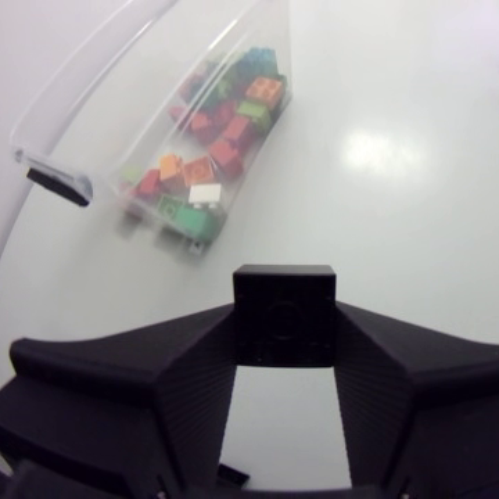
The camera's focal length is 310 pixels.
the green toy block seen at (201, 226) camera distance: 11.2 inches
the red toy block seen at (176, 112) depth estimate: 6.9 inches
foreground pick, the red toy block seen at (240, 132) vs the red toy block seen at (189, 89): the red toy block seen at (189, 89)
